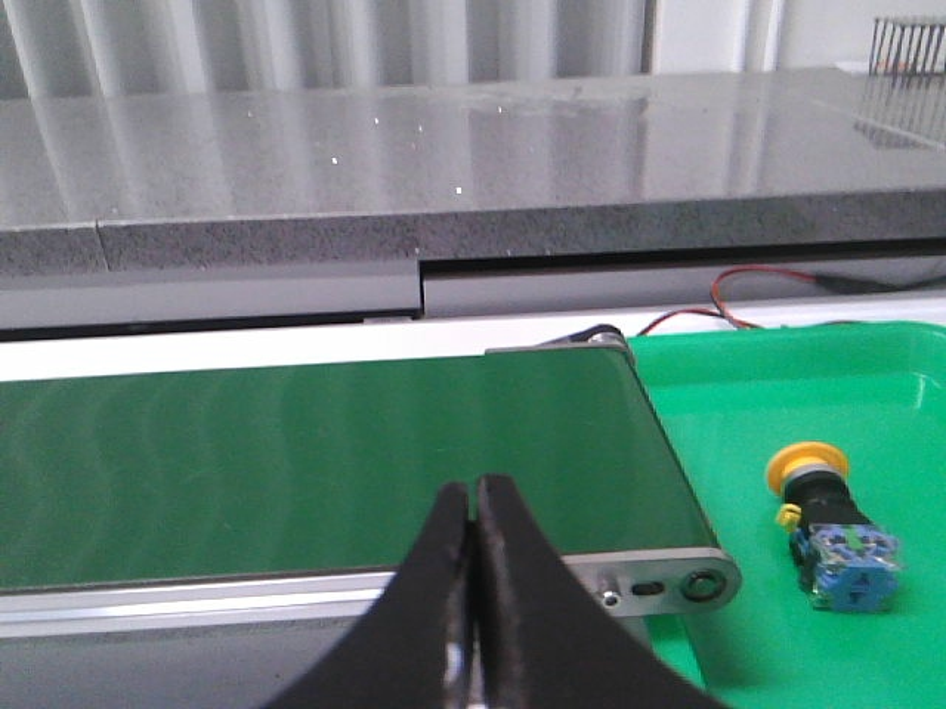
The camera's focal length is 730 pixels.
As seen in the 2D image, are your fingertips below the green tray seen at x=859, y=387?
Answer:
Yes.
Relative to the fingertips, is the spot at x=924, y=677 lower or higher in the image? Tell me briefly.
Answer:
The spot at x=924, y=677 is lower in the image.
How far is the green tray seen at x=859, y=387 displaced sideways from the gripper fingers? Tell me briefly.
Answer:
Just about 242 millimeters right.
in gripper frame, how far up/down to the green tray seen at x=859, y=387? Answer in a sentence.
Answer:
Shift 122 millimeters down.
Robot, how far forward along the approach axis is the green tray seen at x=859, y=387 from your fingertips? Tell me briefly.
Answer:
328 millimeters more.
